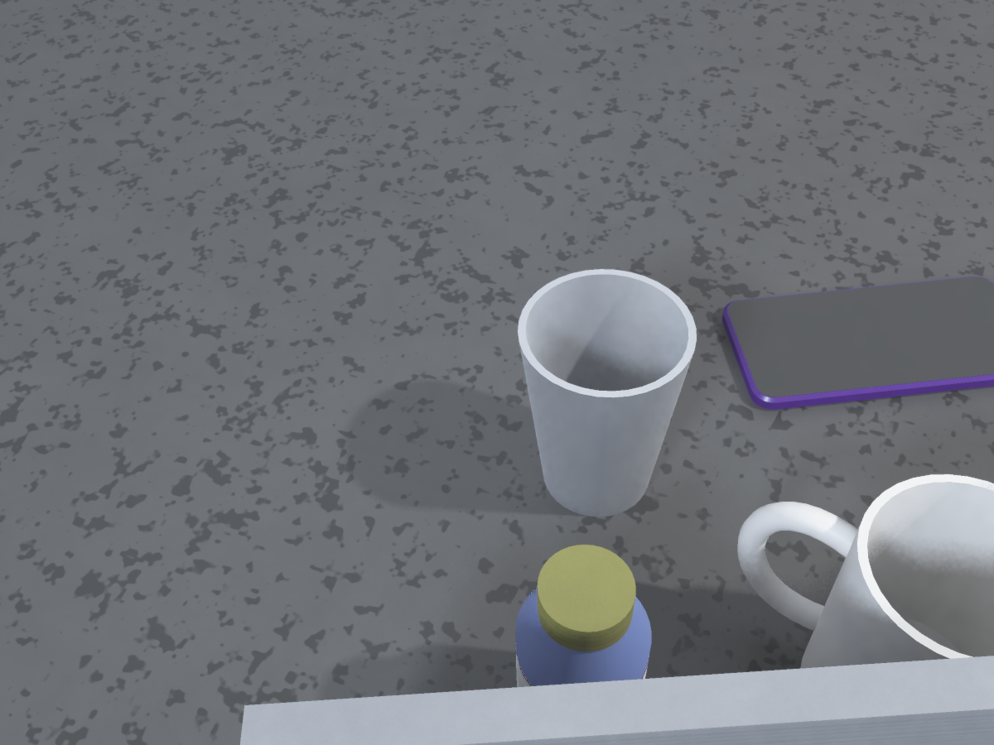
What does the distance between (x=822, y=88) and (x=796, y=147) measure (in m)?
0.068

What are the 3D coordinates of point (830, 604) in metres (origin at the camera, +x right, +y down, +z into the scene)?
(0.114, 0.080, 0.346)

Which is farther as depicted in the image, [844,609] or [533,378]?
[533,378]

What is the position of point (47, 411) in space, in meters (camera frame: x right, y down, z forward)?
(-0.216, 0.019, 0.485)

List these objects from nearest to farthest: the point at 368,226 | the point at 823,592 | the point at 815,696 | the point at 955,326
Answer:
1. the point at 815,696
2. the point at 823,592
3. the point at 955,326
4. the point at 368,226

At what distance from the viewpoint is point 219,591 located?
0.417 m

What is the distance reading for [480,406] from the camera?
479mm

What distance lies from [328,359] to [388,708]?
0.877 feet

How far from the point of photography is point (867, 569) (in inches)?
12.23

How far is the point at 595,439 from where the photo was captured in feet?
1.260

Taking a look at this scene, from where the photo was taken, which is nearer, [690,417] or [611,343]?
[611,343]

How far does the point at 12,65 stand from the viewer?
0.693m

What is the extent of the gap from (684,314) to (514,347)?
0.133 m

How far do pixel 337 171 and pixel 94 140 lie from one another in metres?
0.161

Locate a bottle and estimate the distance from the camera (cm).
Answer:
[582, 622], 30.0 cm

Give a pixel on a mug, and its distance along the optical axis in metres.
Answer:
[909, 565], 0.370 metres

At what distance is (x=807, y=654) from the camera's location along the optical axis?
37.7 cm

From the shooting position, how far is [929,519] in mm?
348

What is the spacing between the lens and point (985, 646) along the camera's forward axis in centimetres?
37.0
